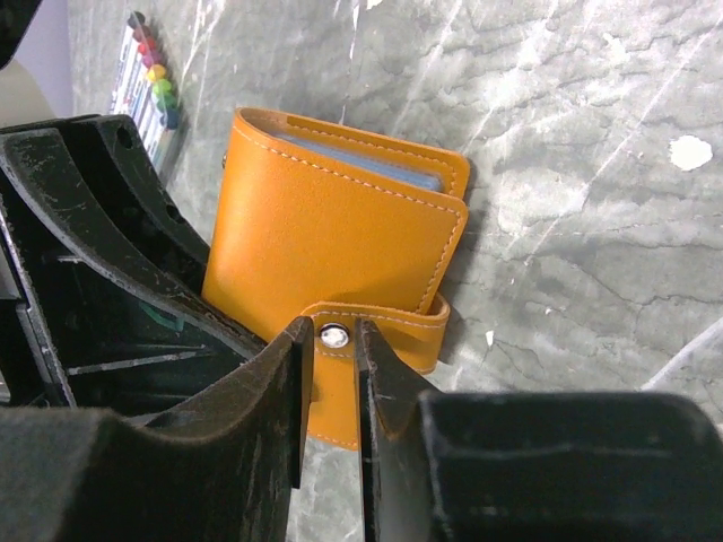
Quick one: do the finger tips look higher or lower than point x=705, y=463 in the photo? higher
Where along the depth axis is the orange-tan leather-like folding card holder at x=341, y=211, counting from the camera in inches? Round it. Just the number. 6
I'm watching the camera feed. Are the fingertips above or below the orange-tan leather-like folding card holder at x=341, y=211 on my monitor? below
